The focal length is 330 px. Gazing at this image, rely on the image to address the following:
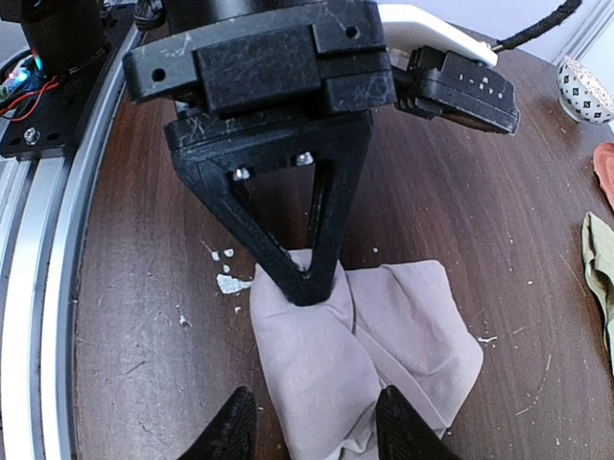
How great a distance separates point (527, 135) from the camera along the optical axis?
28.1 centimetres

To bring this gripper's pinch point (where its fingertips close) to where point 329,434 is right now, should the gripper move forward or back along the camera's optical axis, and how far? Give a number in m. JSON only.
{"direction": "forward", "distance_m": 0.028}

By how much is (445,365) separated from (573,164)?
30.2 cm

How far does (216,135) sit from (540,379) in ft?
0.774

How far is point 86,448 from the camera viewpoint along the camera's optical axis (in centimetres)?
10.7

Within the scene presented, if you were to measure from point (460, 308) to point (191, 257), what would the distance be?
157 mm

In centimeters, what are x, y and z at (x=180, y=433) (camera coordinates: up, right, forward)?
(-9.6, -6.1, 12.3)

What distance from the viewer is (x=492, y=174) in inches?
9.38

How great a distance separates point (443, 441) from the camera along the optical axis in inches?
5.55

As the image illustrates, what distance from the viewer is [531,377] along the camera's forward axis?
16.6 centimetres

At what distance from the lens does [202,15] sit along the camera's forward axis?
78 millimetres

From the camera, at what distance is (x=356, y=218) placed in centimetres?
19.2

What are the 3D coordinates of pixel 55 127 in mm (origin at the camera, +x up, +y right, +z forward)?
(67, -171, 165)

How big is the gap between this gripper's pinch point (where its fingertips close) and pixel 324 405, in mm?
40

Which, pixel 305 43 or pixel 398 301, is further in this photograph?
pixel 398 301

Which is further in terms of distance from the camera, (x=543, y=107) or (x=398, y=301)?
(x=543, y=107)

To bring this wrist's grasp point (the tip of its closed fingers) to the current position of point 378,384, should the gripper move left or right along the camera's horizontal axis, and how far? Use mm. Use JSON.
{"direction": "right", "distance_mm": 30}

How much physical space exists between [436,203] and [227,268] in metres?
0.142

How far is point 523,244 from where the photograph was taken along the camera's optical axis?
0.212 meters

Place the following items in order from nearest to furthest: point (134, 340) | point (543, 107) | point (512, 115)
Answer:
point (512, 115) → point (134, 340) → point (543, 107)

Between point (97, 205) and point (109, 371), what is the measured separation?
9.4 cm

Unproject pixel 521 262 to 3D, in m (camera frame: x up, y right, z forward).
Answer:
(-0.025, 0.154, 0.205)

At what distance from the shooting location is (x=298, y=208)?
18.7 cm

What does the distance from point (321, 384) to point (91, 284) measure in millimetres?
127

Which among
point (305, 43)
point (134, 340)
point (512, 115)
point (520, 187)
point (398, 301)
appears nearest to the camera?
point (305, 43)

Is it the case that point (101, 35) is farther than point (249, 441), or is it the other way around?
point (101, 35)

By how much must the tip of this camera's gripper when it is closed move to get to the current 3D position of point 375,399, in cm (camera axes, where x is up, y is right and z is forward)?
(-2.4, 2.8, 4.2)
